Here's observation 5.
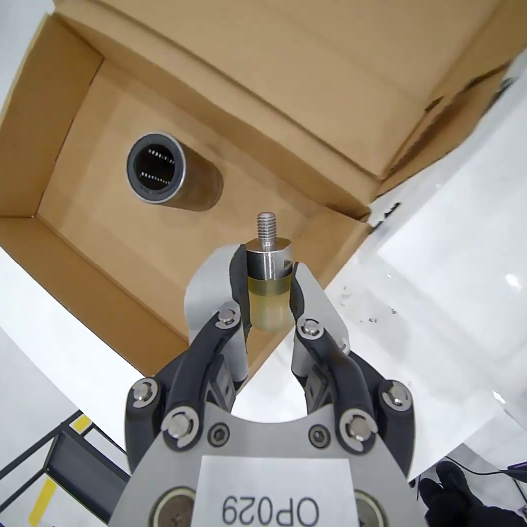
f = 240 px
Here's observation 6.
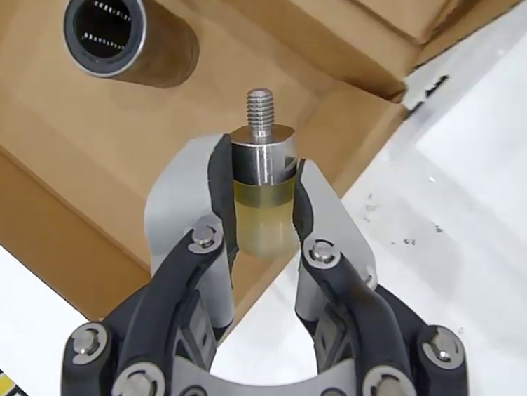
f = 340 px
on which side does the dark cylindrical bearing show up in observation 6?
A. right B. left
B. left

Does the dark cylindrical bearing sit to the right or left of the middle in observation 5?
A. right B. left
B. left

